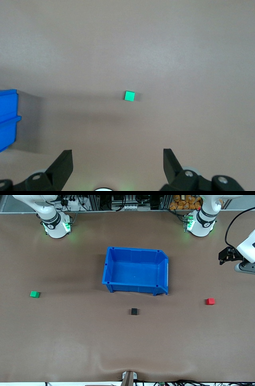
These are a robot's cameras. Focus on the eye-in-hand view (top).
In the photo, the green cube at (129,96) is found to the right of the gripper.
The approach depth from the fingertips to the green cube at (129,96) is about 449 millimeters.
